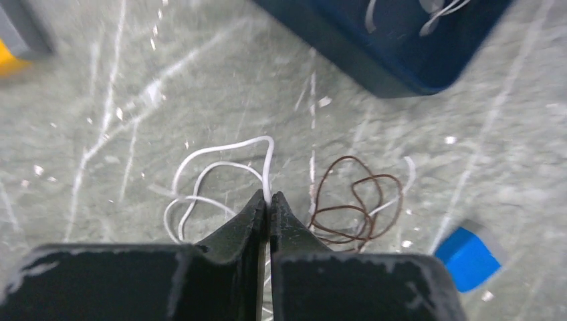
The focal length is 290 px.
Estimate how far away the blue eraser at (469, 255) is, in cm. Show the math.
Physical size ≈ 4.5 cm
Opposite edges: (450, 235), (489, 276)
Size in pixels = √((489 - 450)² + (276 - 235)²) = 57 px
Distance from the camera = focal length × physical size / size in pixels = 290 × 4.5 / 57 = 22.9 cm
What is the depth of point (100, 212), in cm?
20.6
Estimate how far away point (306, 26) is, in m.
0.18
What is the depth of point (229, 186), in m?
0.22
